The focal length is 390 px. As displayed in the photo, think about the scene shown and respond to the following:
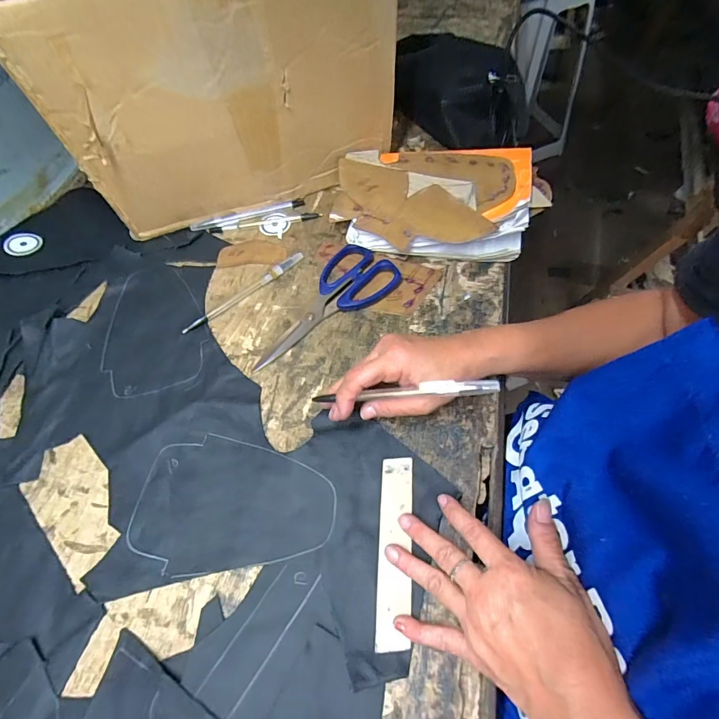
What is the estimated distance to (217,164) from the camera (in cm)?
43.2

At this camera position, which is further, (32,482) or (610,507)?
(32,482)

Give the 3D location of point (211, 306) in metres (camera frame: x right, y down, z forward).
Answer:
(-0.166, -0.060, 0.441)

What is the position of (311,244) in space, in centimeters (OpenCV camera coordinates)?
(-5.9, -14.1, 48.1)

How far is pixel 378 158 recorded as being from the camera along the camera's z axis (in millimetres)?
475

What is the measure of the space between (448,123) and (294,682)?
63.5 centimetres

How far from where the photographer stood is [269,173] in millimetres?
469

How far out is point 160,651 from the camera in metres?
0.283

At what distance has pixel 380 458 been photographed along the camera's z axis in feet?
1.113

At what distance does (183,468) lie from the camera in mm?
350

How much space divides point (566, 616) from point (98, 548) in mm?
347

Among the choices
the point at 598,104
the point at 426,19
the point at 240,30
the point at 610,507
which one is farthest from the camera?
the point at 598,104

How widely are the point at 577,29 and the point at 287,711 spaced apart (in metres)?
2.340

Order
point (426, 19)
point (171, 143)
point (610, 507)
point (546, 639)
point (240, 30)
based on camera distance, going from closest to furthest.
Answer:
1. point (546, 639)
2. point (610, 507)
3. point (240, 30)
4. point (171, 143)
5. point (426, 19)

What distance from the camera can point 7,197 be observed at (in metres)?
0.515

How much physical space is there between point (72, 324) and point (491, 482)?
457 millimetres

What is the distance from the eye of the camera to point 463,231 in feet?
1.350

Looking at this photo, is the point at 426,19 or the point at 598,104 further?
the point at 598,104

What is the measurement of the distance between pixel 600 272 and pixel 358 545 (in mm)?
1413

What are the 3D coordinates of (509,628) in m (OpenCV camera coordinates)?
(0.089, 0.160, 0.235)

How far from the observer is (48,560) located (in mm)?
321

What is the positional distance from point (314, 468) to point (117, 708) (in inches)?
7.97

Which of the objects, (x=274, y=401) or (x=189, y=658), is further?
(x=274, y=401)
